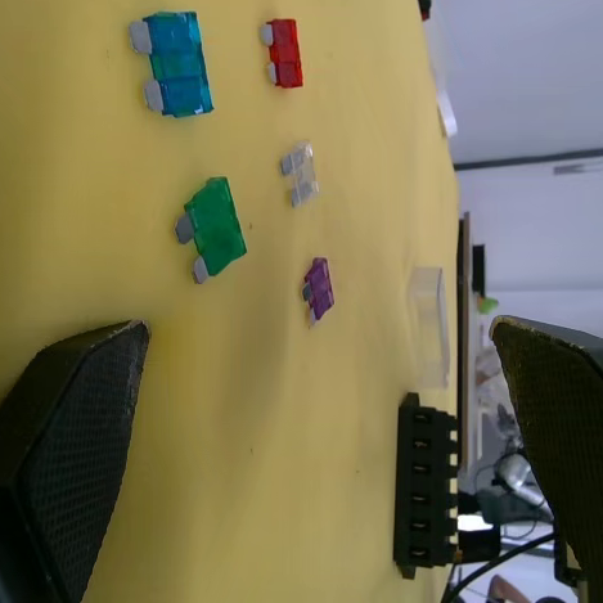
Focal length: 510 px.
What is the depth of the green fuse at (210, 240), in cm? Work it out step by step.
True size: about 1.9 cm
Opposite edges: (197, 191), (219, 272)
Apparent size = sqrt((219 - 197)^2 + (272 - 191)^2) = 84 px
Distance from the camera = focal length * true size / apparent size = 510 * 1.9 / 84 = 11.5 cm
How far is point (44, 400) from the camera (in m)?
0.062
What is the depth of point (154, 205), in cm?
9.9
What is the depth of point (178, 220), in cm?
10.5
